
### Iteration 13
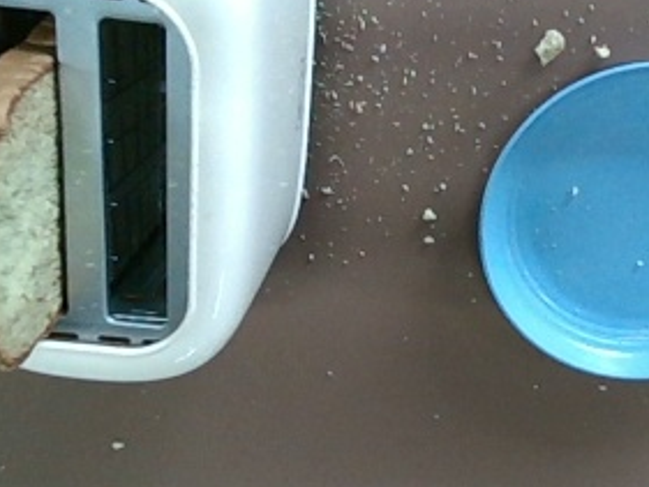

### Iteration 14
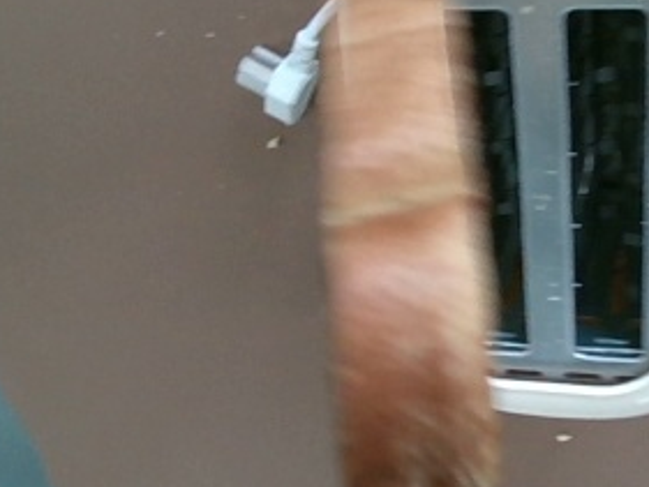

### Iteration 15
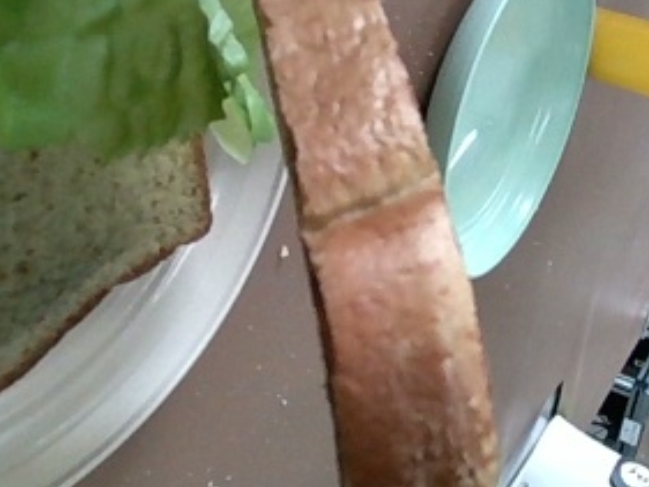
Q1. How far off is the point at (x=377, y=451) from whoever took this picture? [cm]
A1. 9.7 cm.

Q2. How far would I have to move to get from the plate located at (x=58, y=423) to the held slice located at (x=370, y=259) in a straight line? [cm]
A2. 19.6 cm.

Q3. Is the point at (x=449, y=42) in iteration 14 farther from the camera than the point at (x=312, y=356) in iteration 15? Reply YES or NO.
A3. NO.

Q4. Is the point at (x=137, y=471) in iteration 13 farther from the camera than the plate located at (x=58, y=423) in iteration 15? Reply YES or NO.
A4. YES.

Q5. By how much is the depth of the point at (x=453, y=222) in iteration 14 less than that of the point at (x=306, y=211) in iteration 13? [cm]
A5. 44.0 cm.

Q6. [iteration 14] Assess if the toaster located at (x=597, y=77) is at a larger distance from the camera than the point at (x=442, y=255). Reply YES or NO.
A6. YES.

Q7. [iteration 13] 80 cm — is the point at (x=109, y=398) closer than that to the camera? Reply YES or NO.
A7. YES.

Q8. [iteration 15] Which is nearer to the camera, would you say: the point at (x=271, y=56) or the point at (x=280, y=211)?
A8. The point at (x=271, y=56).

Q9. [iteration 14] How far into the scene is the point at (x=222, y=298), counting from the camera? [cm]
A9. 57.6 cm.

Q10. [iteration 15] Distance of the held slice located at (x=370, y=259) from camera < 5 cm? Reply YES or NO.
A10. NO.

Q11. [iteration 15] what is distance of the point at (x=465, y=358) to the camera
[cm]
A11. 9.5 cm.

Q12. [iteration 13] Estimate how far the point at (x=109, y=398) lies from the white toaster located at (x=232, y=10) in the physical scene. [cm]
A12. 34.2 cm.

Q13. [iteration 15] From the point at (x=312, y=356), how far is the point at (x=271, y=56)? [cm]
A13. 33.0 cm.

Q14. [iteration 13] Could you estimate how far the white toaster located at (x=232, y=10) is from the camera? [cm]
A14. 34.3 cm.

